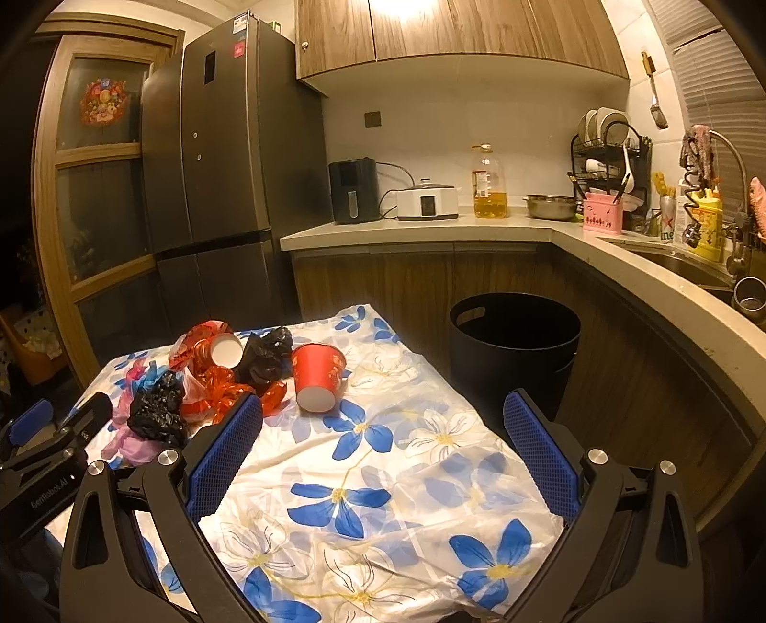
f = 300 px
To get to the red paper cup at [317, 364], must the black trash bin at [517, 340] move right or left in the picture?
left
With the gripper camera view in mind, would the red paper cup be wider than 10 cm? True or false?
false
